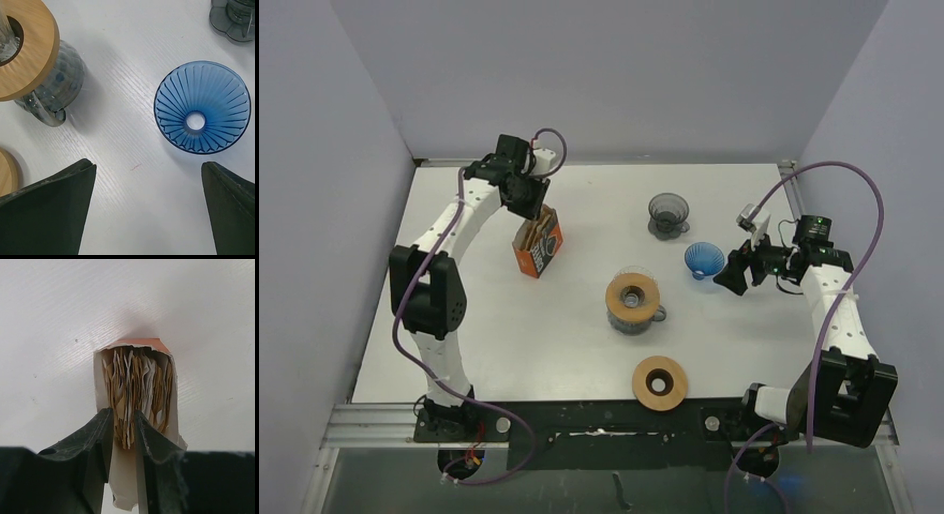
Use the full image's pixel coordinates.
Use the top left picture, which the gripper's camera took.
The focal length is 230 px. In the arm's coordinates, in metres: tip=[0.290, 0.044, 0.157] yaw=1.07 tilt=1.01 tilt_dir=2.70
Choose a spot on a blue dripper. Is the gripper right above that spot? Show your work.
Blue dripper: at (203, 107)
Where the gripper would land: (160, 166)
Error right in the image ≈ 0.055 m
Error up in the image ≈ 0.073 m
Image right, in the arm's axes = (cos(yaw), sin(yaw)) = (cos(1.07), sin(1.07)) = (0.480, 0.877)
Image up, in the arm's axes = (-sin(yaw), cos(yaw)) = (-0.877, 0.480)
Move = error right · image right + error up · image up = 0.055 · (0.480, 0.877) + 0.073 · (-0.877, 0.480) = (-0.038, 0.083) m
Target = tip + move = (0.290, 0.044) + (-0.038, 0.083) = (0.252, 0.127) m
Distance to move = √((-0.038)² + 0.083²) = 0.091 m
Lined up (within 0.02 m)? 0.091 ≥ 0.02, so no
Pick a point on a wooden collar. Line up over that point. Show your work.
Wooden collar: at (26, 52)
Where the gripper would land: (160, 166)
Error right in the image ≈ -0.124 m
Error up in the image ≈ 0.110 m
Image right, in the arm's axes = (cos(yaw), sin(yaw)) = (cos(1.07), sin(1.07)) = (0.480, 0.877)
Image up, in the arm's axes = (-sin(yaw), cos(yaw)) = (-0.877, 0.480)
Move = error right · image right + error up · image up = -0.124 · (0.480, 0.877) + 0.110 · (-0.877, 0.480) = (-0.156, -0.056) m
Target = tip + move = (0.290, 0.044) + (-0.156, -0.056) = (0.134, -0.012) m
Distance to move = √((-0.156)² + (-0.056)²) = 0.166 m
Lined up already (within 0.02 m)? 0.166 ≥ 0.02, so no
